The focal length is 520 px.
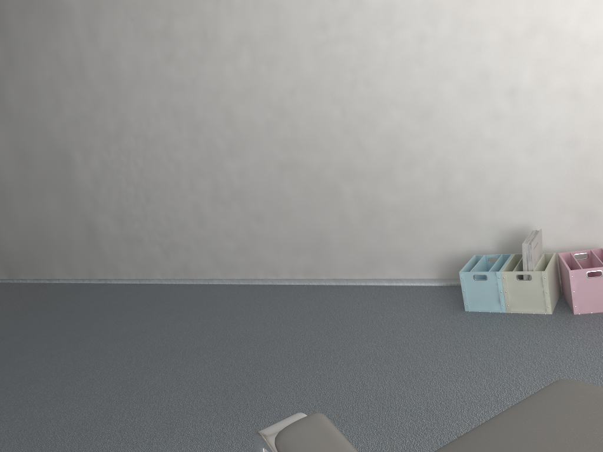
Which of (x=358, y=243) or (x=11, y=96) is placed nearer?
(x=358, y=243)

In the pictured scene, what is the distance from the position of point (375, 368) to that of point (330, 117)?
1455mm

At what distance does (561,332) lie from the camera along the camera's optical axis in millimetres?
2043

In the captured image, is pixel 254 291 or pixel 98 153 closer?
pixel 254 291

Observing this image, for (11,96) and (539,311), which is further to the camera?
(11,96)

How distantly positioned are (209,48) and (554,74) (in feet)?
6.55

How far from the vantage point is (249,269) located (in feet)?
11.8

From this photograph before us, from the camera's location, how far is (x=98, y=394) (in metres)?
2.39

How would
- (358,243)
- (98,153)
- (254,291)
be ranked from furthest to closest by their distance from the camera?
(98,153)
(254,291)
(358,243)

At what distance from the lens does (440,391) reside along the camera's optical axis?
5.98 feet

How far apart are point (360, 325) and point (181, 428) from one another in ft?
3.19

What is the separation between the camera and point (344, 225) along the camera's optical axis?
10.1 feet

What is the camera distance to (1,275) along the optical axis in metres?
5.76

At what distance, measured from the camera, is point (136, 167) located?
3.97 m

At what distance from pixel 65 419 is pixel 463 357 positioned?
1.67 meters

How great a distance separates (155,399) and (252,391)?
0.44 meters

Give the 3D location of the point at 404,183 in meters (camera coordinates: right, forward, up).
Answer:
(0.55, 2.79, 0.22)

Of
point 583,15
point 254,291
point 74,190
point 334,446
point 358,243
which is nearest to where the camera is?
point 334,446

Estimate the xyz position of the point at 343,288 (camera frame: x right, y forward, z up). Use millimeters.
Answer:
(250, 3101, -372)

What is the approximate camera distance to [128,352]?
2828 mm

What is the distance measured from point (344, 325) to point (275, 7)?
70.2 inches

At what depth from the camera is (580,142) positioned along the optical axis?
2.27 meters

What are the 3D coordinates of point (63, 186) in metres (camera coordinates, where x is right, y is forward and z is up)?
(-2.10, 4.59, 0.35)
